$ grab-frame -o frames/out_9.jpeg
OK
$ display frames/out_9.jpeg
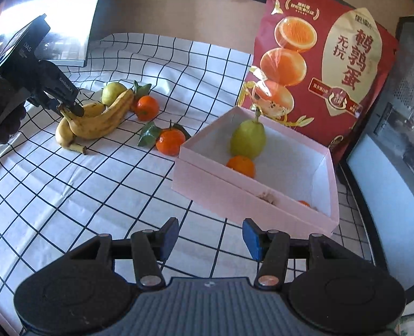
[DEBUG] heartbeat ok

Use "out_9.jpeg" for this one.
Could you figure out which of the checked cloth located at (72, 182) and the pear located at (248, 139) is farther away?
pear

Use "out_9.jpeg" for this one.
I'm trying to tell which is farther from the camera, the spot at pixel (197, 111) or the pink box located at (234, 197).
spot at pixel (197, 111)

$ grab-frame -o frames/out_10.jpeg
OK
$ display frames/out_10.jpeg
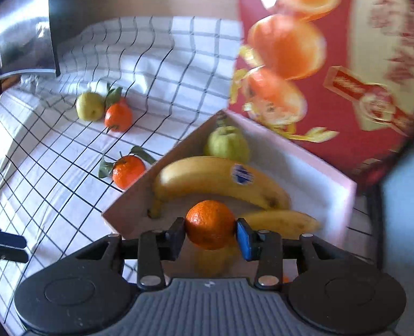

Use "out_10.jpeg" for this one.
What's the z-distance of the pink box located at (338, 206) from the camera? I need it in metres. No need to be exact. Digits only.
0.20

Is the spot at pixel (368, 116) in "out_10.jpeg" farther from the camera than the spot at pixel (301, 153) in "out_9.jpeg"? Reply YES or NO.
NO.

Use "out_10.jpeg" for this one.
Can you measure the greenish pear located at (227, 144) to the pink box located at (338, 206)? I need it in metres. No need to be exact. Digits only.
0.15

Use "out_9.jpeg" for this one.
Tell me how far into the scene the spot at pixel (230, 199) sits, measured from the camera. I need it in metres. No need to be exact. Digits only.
0.22

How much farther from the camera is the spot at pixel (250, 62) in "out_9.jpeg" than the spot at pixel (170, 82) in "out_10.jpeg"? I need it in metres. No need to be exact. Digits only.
0.08

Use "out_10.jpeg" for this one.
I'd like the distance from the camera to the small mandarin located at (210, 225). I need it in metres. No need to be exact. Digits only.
0.12

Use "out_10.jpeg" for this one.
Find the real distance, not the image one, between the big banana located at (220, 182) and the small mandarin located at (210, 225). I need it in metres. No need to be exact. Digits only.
0.07

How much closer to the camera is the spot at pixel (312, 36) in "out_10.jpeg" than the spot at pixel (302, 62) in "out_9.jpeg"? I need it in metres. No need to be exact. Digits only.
0.14

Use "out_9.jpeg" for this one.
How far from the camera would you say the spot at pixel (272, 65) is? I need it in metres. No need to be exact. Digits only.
0.31

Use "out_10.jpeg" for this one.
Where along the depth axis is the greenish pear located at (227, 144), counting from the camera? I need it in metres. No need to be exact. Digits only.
0.22

